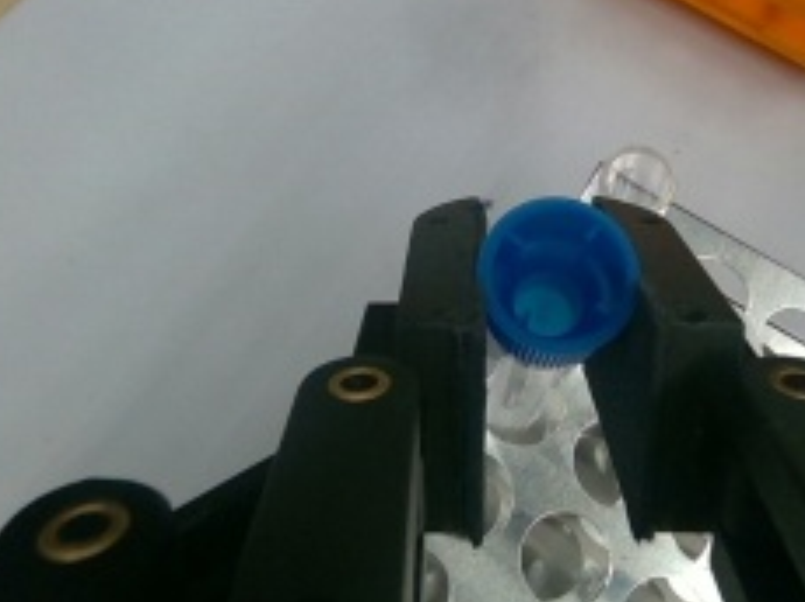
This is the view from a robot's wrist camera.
Q: I need the width of the blue cap. (in m) Tell me briefly.
A: Just about 0.018 m.
Q: Depth to the blue cap, please. (in m) Tell me briefly.
A: Looks like 0.093 m.
